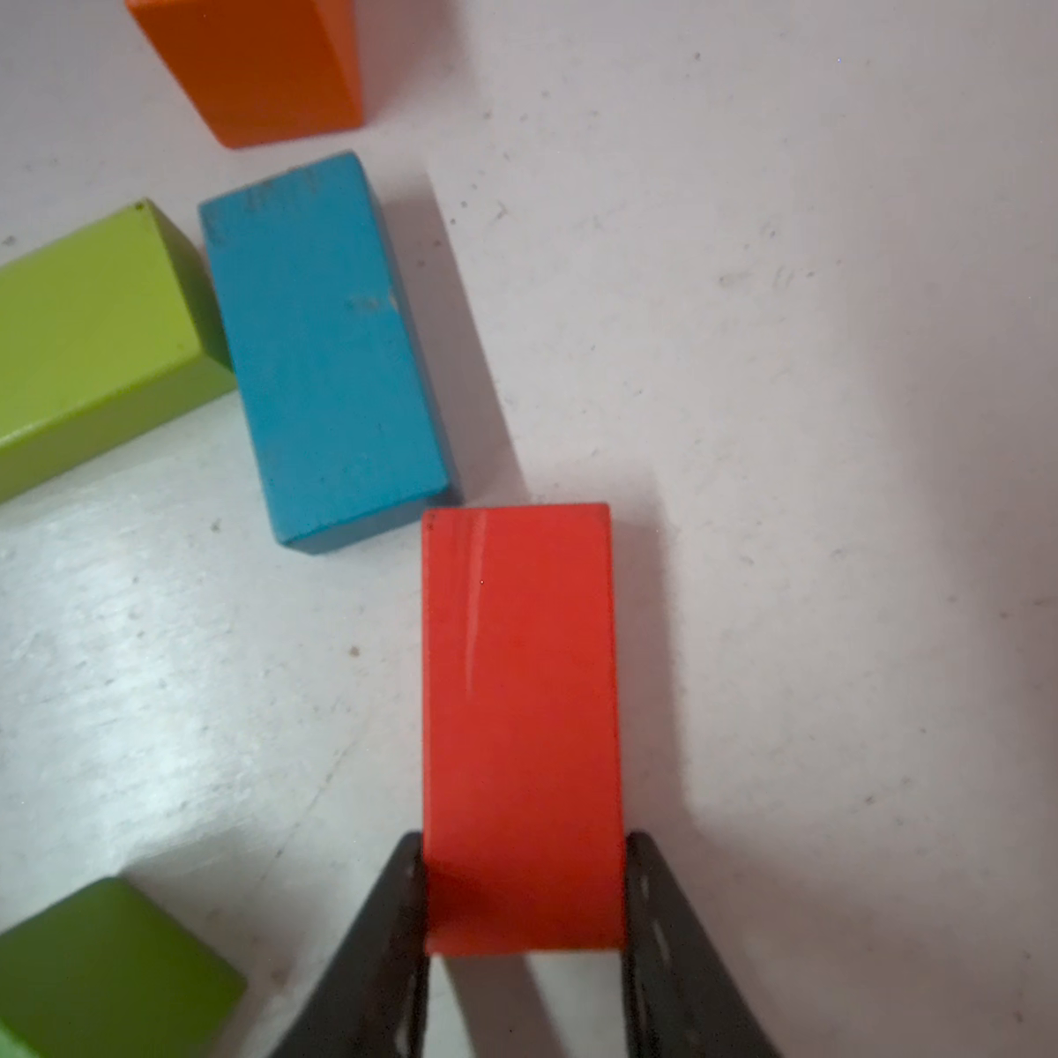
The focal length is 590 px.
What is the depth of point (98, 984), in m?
0.082
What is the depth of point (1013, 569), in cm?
10.2
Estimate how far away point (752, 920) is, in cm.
9.6
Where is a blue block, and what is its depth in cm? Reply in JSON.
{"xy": [324, 350], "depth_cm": 9.7}
